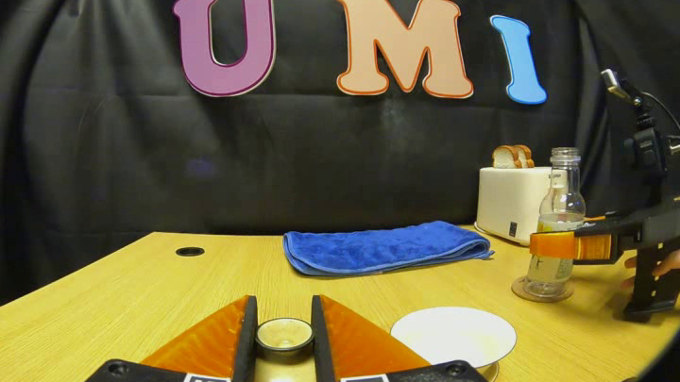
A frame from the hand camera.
Depth comparison of the spot at pixel [118, 287] and the spot at pixel [433, 347]: the farther is the spot at pixel [118, 287].
The depth of the spot at pixel [431, 221] is 0.68 m.
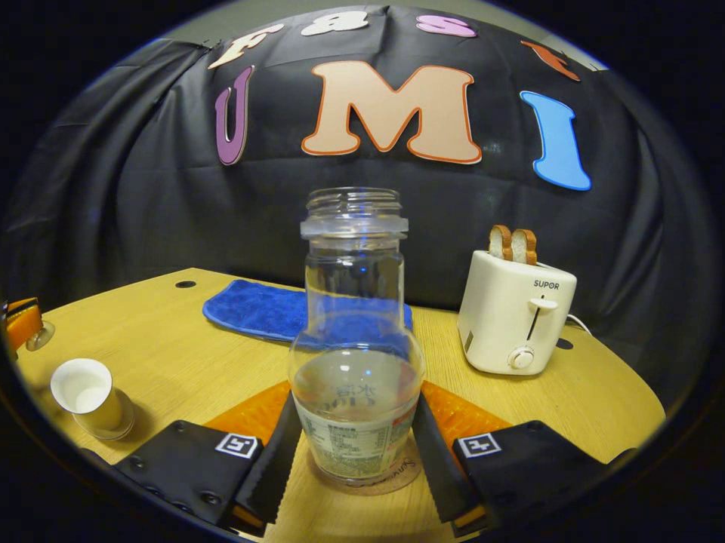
Depth comparison of the spot at pixel [377, 140] and the spot at pixel [517, 341]: the farther is the spot at pixel [377, 140].
The depth of the spot at pixel [253, 437] is 0.07 m.
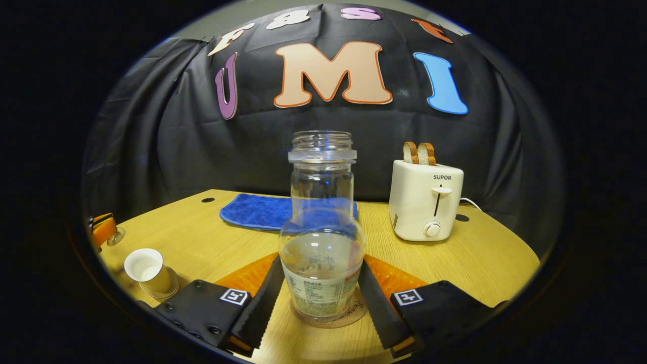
Depth comparison of the spot at pixel [335, 274] and the spot at pixel [398, 298]: the farther is the spot at pixel [335, 274].
The depth of the spot at pixel [274, 151] is 0.50 m.
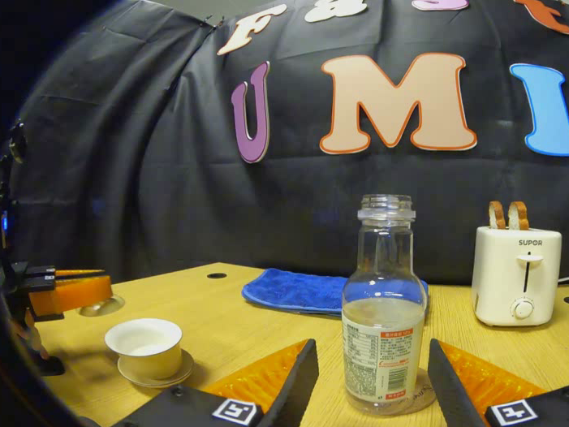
Depth comparison of the spot at pixel [314, 163] and the spot at pixel [502, 318]: the farther is the spot at pixel [314, 163].
The depth of the spot at pixel [553, 171] is 0.31 m.
